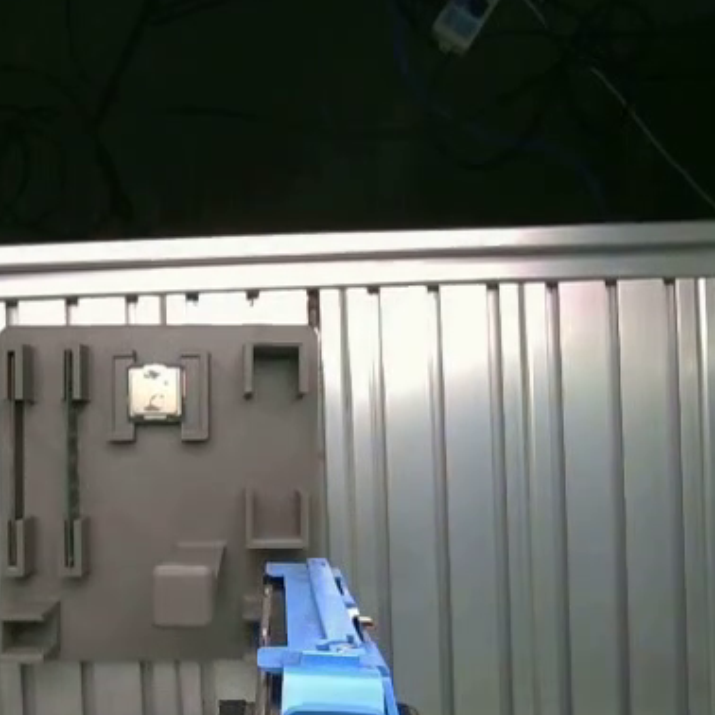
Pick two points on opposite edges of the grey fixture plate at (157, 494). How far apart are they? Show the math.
Actual size ≈ 21.6 cm
Edge pixels: (159, 326), (159, 659)
Apparent size = 659 - 326 = 333 px
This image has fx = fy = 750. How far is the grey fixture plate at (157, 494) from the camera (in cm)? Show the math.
Distance = focal length × actual size / apparent size = 750 × 21.6 / 333 = 48.6 cm
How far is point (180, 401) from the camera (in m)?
0.473
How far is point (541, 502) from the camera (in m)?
0.498
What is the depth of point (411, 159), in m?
1.317
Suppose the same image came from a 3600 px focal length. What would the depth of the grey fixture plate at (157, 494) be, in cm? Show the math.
Distance = focal length × actual size / apparent size = 3600 × 21.6 / 333 = 233.5 cm
